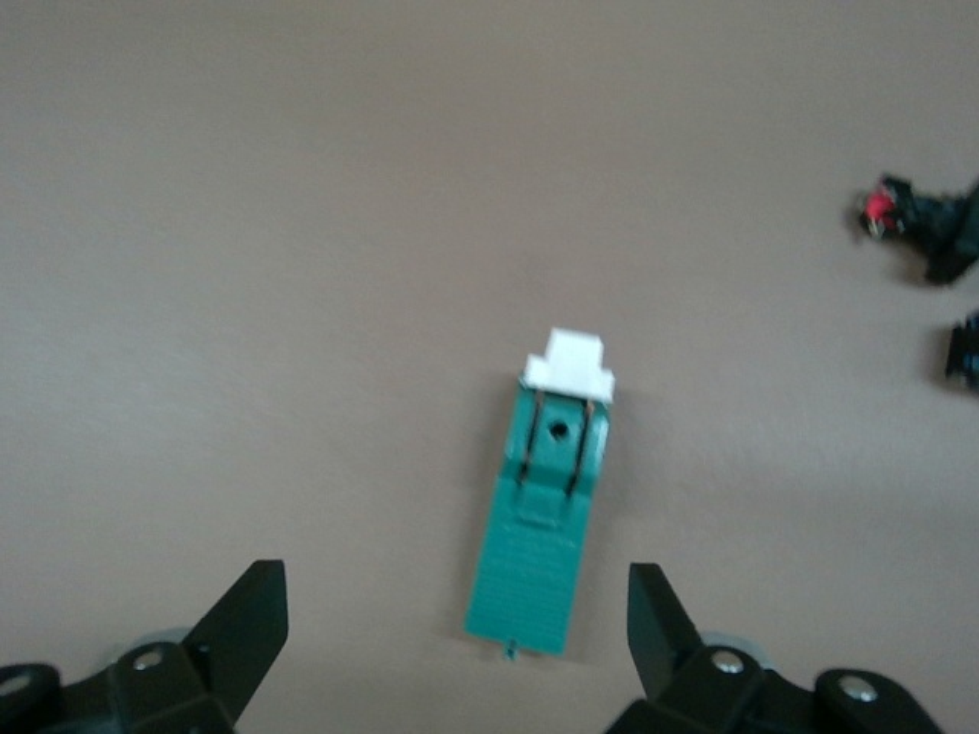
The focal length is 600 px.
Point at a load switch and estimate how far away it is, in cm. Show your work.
Location: (549, 537)
Opposite edges: (509, 656), (575, 333)
Span in the image = √((575 − 509)² + (656 − 333)²) = 330 px
Physical span ≈ 14.1 cm
Depth = focal length × physical span ÷ span in the image = 600 × 14.1 ÷ 330 = 25.6 cm
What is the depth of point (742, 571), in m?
0.282
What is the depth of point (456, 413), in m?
0.303
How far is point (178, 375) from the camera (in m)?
0.307
